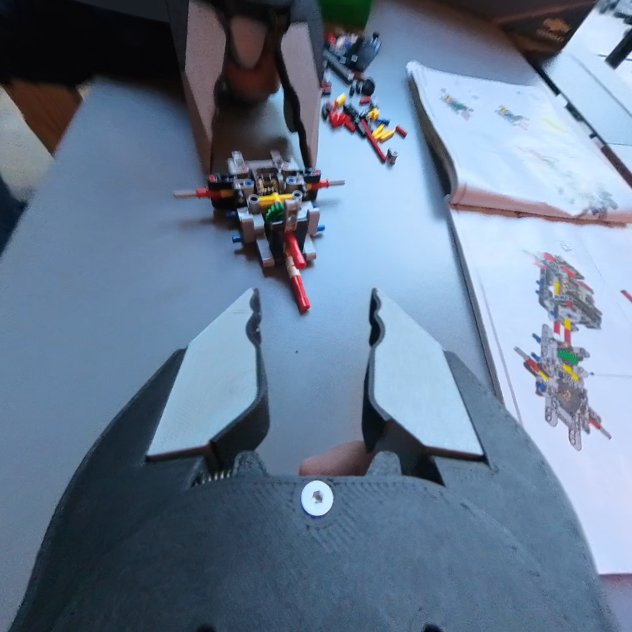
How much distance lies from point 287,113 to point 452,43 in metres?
0.380

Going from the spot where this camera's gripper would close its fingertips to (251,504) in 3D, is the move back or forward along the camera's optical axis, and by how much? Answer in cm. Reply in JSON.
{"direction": "back", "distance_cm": 10.4}

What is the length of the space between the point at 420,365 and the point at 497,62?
0.577m

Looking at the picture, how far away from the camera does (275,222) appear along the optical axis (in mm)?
171

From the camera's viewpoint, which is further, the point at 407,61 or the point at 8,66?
the point at 407,61

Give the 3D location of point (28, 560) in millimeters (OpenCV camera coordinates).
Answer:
(-123, 104, 113)

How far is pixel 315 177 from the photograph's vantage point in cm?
21.3

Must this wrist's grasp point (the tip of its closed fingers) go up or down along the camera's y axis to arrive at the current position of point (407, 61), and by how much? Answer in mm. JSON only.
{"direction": "up", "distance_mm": 345}

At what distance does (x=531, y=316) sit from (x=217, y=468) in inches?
9.21

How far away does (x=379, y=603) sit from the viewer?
38 millimetres

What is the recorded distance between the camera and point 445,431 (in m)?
0.066

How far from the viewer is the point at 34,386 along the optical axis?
142 millimetres

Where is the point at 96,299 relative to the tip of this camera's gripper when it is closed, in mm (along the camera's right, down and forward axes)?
(-138, 4, 14)

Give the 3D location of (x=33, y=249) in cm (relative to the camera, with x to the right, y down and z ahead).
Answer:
(-18.8, -4.4, 17.6)

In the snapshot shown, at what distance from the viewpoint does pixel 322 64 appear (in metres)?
0.208

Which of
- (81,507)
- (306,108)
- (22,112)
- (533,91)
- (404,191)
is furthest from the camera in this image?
(22,112)

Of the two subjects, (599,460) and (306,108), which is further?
(306,108)

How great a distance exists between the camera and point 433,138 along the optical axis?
0.280 m

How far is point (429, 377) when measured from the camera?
0.081 meters

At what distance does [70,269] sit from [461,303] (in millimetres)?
274

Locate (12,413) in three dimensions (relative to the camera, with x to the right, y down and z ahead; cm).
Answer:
(-15.5, 5.0, 13.5)

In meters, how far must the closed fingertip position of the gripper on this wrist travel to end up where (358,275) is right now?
0.062

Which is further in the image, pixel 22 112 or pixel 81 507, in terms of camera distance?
pixel 22 112

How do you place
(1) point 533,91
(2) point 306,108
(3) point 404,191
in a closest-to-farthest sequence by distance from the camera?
(2) point 306,108 → (3) point 404,191 → (1) point 533,91

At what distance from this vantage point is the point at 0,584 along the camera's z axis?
109mm

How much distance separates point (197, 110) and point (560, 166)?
0.360 meters

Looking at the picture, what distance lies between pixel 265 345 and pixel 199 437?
10.5 centimetres
